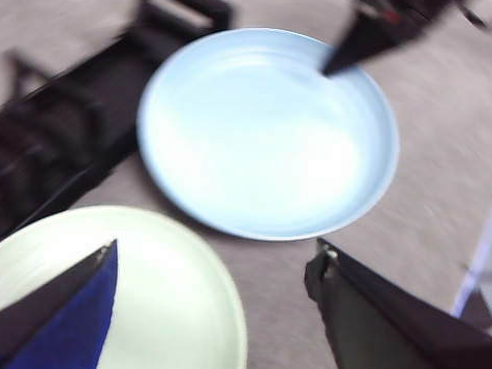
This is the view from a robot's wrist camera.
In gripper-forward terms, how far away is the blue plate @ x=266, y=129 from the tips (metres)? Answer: Around 0.313 metres.
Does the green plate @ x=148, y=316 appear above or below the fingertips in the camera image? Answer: Below.
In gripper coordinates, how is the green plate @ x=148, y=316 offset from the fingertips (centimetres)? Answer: Left 4.9 centimetres, down 14.9 centimetres, forward 15.9 centimetres.
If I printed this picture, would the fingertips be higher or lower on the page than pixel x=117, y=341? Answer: Higher.
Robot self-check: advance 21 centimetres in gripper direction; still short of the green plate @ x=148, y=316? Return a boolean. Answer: False
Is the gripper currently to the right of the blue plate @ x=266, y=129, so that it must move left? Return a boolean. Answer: False
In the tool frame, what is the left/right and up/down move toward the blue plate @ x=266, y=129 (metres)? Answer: Right 0.047 metres, down 0.056 metres.
